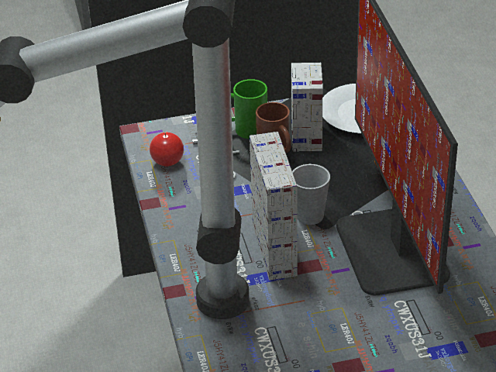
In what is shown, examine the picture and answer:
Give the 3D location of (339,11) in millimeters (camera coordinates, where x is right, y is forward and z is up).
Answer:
(225, 3011, 428)

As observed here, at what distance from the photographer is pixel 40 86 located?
4116 millimetres

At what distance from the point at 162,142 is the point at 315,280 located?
46.2 cm

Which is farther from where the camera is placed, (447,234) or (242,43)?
(242,43)

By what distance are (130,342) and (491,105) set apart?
149.0cm

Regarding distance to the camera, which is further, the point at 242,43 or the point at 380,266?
the point at 242,43

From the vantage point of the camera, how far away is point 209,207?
206.5cm

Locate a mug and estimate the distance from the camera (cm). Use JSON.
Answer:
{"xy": [274, 122], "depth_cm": 251.4}

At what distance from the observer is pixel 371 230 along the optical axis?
2366 millimetres

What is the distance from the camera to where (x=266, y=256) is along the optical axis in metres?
2.263

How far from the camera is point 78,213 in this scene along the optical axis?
360.2cm

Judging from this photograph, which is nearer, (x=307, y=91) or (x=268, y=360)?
(x=268, y=360)

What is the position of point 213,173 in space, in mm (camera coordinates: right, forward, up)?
(-56, 2015, 21)

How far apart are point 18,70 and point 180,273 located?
59.3cm

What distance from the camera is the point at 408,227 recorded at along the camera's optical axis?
2.179 m

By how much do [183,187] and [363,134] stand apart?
0.387m

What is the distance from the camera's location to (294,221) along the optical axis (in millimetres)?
2201

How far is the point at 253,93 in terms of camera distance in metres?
2.625
